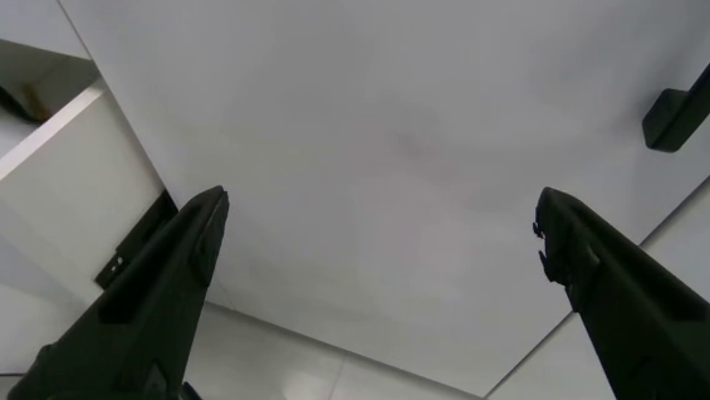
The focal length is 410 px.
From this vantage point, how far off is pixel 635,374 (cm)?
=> Around 7.9 centimeters.
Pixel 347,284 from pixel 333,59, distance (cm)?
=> Around 27.3 centimeters.
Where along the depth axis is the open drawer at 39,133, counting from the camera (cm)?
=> Approximately 30.6 centimeters.
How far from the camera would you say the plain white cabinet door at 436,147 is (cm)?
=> The plain white cabinet door at 436,147 sits about 25.5 centimeters away.
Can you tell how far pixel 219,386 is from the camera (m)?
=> Somewhere near 0.645 meters.
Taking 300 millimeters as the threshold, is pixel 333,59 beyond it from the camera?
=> No
